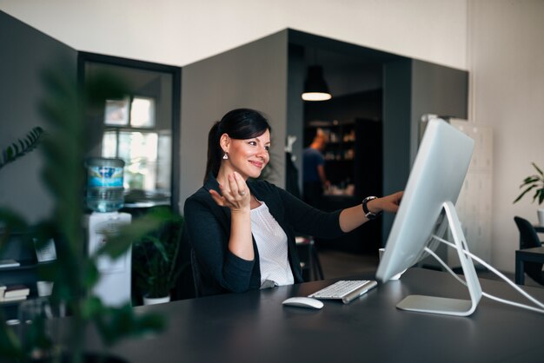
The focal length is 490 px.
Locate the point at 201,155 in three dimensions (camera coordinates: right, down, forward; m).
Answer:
(-0.67, -0.25, 4.64)

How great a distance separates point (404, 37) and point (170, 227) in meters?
4.10

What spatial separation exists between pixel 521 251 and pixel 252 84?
265 cm

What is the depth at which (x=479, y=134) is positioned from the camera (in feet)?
21.8

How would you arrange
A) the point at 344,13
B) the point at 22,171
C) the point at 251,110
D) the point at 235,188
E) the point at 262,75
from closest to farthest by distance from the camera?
the point at 235,188 → the point at 251,110 → the point at 22,171 → the point at 262,75 → the point at 344,13

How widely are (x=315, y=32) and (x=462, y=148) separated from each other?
15.0 feet

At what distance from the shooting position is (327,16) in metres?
5.72

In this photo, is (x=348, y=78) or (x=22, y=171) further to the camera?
(x=348, y=78)

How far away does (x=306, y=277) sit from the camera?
5.13 meters

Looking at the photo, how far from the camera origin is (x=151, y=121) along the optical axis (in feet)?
15.4

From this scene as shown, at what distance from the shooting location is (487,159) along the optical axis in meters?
6.76

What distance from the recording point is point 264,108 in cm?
446

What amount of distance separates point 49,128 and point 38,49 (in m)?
3.76

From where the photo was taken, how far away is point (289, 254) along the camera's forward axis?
6.99 ft

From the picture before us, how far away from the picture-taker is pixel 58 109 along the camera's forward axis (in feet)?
1.52

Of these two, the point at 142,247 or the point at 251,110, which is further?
the point at 142,247

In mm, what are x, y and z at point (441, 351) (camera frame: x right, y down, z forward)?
(380, 380, 1103)

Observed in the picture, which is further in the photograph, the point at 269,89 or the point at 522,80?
the point at 522,80

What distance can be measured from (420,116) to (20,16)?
4.74 meters

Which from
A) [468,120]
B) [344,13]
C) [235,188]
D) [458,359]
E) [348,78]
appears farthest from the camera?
[348,78]

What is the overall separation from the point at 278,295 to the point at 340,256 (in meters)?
6.84

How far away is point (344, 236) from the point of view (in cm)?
889

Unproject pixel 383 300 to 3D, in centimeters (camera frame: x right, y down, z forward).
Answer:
(36, 39, 160)
